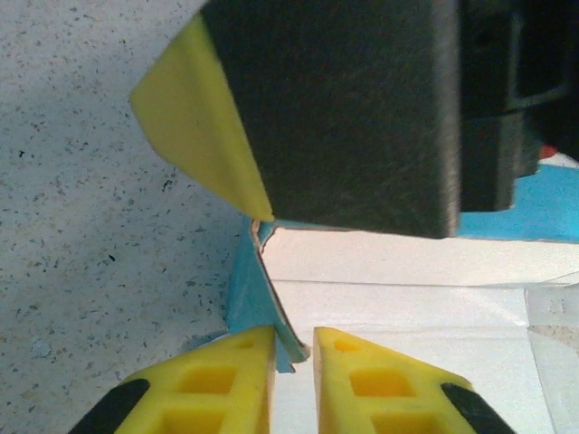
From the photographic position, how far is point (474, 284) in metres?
0.233

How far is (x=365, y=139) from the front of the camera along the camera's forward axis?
0.178 ft

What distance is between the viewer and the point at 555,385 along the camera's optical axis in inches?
9.13

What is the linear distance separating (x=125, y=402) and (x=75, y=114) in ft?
0.676

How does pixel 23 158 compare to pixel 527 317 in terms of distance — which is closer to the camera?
pixel 23 158

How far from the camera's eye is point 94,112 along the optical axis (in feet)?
0.702

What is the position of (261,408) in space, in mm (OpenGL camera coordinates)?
(-5, -34, -63)

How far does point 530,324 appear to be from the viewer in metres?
0.246

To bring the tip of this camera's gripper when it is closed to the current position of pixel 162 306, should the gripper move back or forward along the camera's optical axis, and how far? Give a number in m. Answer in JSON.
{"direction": "forward", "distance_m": 0.090}

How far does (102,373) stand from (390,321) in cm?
15.9

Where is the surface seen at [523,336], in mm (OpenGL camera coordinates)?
(162, -83, -241)

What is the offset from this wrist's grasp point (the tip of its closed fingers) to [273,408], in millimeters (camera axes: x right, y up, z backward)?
(-9, -64, -86)

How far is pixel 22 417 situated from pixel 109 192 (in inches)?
4.39

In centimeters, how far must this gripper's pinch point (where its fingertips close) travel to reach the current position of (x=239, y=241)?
11.9

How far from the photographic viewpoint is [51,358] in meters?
0.161

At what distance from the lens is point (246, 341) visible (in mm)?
81

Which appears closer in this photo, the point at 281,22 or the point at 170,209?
the point at 281,22

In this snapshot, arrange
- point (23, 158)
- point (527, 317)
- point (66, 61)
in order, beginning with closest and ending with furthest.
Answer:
point (23, 158) → point (66, 61) → point (527, 317)

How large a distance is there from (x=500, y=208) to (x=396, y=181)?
0.082 ft

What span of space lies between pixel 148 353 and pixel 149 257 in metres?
0.049

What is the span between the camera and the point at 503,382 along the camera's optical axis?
22.2 centimetres

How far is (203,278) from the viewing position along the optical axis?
0.195 metres

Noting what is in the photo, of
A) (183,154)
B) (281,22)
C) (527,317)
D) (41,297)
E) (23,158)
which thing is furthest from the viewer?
(527,317)

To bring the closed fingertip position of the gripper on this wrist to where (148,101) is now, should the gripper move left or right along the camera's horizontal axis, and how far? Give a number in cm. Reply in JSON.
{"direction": "left", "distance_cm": 2.8}

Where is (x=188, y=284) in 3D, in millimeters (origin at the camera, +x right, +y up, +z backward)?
(-55, -37, -191)

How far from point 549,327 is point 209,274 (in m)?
0.240
